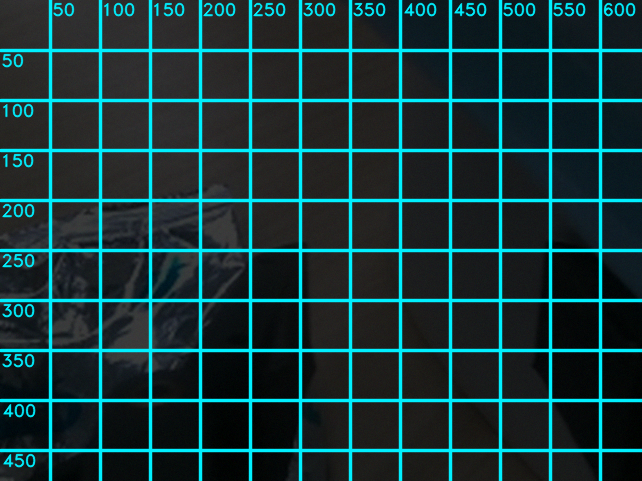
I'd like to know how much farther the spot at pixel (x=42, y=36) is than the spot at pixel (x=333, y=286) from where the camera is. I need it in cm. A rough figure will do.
9 centimetres
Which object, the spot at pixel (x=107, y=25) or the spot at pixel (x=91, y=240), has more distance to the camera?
the spot at pixel (x=107, y=25)
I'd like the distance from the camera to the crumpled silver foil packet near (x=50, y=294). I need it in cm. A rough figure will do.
18 centimetres
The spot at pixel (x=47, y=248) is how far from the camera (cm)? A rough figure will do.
19 centimetres
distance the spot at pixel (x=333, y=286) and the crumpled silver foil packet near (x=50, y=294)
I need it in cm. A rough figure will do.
9 centimetres
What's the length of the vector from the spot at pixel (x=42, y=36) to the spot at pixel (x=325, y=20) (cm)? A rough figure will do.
14 centimetres
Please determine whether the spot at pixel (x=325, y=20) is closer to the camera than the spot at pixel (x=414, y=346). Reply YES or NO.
NO
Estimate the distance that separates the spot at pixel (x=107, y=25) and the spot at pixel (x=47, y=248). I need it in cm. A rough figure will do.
16 centimetres
